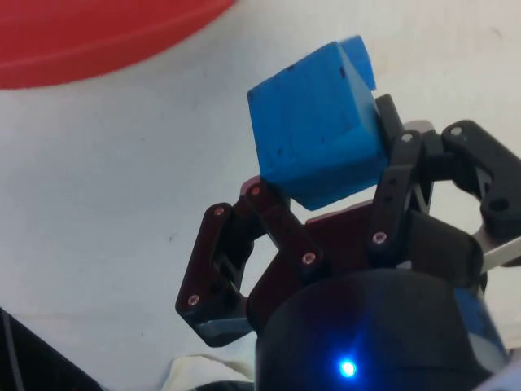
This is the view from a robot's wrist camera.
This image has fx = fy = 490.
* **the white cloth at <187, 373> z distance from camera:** 741 mm
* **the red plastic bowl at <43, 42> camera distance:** 326 mm
